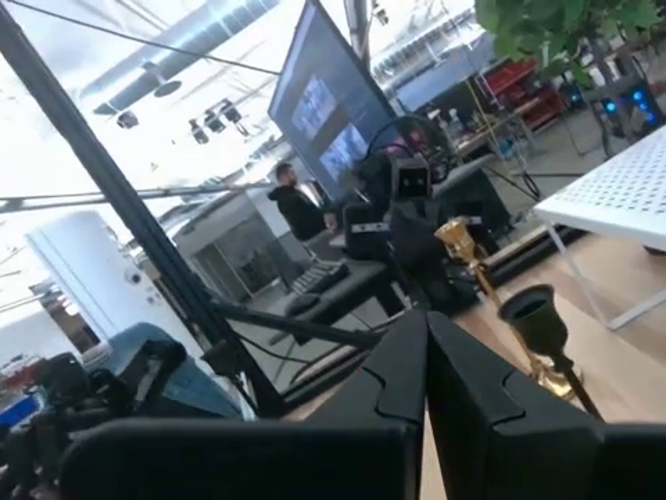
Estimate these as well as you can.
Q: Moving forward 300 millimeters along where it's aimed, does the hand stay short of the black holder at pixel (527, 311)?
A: Nope.
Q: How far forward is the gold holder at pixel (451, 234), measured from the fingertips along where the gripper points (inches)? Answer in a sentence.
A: To be level with the gold holder at pixel (451, 234), the gripper must still advance 11.9 inches.
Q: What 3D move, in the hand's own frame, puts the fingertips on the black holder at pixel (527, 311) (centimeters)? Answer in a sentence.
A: The fingertips will meet the black holder at pixel (527, 311) after a gripper-frame move of 6.7 centimeters to the right, 5.9 centimeters down and 12.0 centimeters forward.
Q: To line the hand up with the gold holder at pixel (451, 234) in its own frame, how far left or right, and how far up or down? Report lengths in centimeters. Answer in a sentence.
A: To center the gold holder at pixel (451, 234) on the tool axis, the gripper moves 5.2 centimeters to the right and 7.5 centimeters down.
